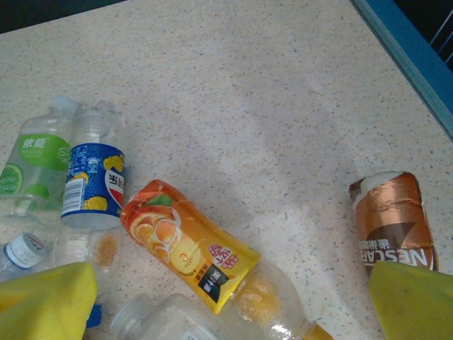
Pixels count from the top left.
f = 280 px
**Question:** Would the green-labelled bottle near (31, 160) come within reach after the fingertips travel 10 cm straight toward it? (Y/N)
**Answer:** N

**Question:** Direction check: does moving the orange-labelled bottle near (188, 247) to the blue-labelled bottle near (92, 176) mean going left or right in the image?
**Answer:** left

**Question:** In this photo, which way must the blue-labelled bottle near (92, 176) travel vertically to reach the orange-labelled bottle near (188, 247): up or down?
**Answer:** down

